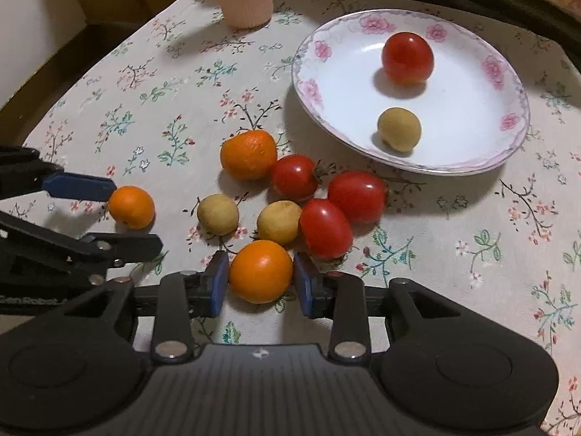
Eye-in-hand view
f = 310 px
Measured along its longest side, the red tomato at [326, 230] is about 3 centimeters.
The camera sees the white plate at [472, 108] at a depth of 19 centimeters.
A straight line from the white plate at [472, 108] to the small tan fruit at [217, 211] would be 20 centimeters long.
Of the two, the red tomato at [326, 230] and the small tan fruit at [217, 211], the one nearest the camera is the red tomato.
